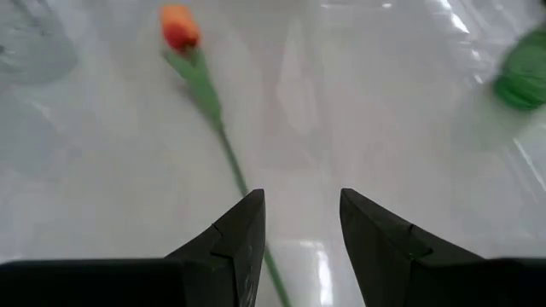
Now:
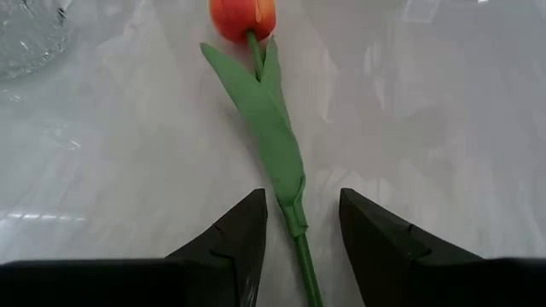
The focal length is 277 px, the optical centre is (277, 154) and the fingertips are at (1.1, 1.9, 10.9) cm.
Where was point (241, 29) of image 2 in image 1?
[181, 42]
